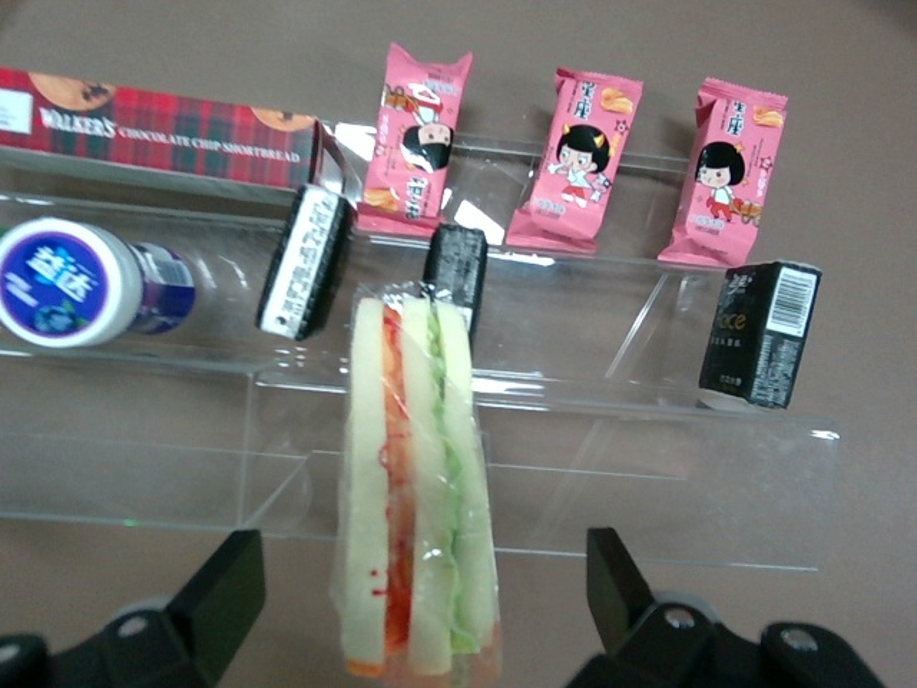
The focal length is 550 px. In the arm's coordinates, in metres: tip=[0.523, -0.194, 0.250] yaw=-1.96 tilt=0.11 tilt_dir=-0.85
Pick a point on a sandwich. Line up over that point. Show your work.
Sandwich: pixel (416, 486)
Spot straight below the gripper: (432, 499)
Offset right in the image: about -0.006 m
Offset up in the image: about 0.003 m
Image right, in the arm's axes = (cos(yaw), sin(yaw)) = (cos(-1.96), sin(-1.96)) = (-0.379, -0.925)
Image up, in the arm's axes = (-sin(yaw), cos(yaw)) = (0.925, -0.379)
Move = offset right * image right + offset up * image up = -0.006 * (-0.379, -0.925) + 0.003 * (0.925, -0.379) = (0.005, 0.004) m
Target = tip + move = (0.523, -0.194) + (0.005, 0.004) = (0.528, -0.190) m
Distance to move = sqrt(0.005^2 + 0.004^2) = 0.006 m
Lined up already (within 0.02 m)? 0.006 < 0.02, so yes
